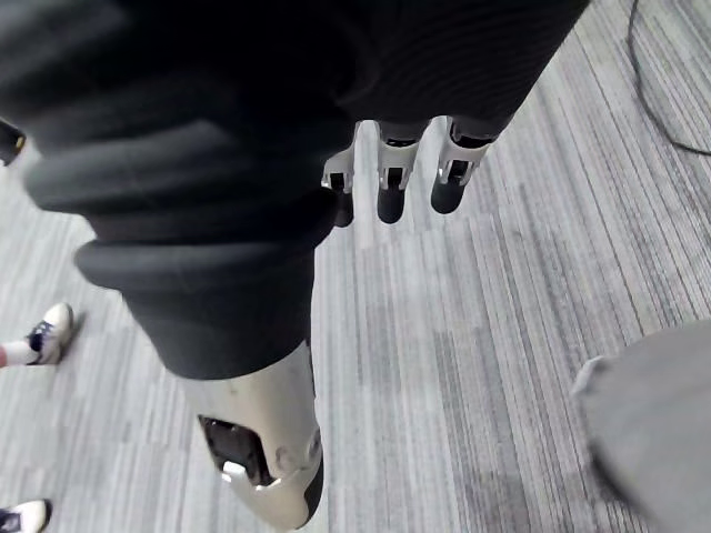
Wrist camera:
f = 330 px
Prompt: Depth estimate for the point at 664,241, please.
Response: It's 50.3 cm away.

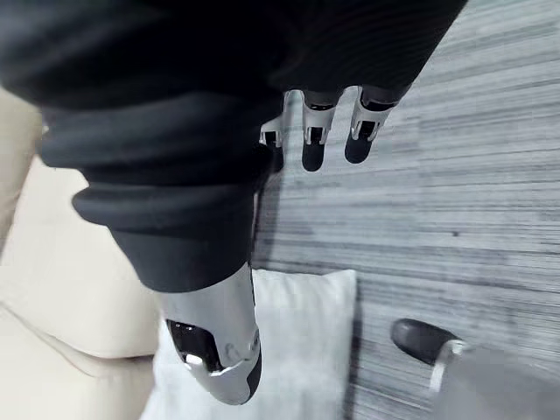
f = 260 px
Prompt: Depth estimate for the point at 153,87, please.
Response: It's 4.3 cm away.

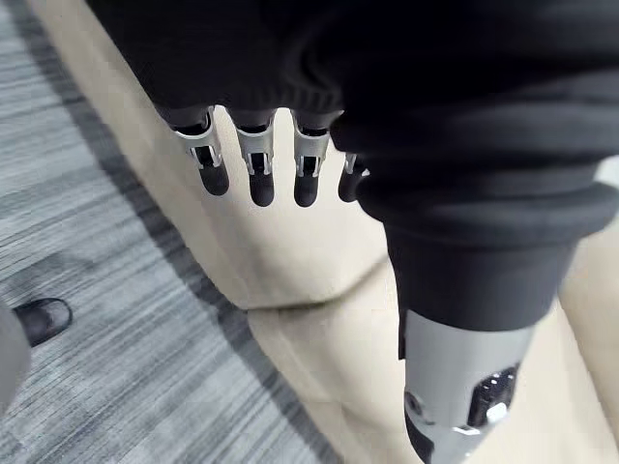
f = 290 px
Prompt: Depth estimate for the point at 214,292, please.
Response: It's 65.9 cm away.

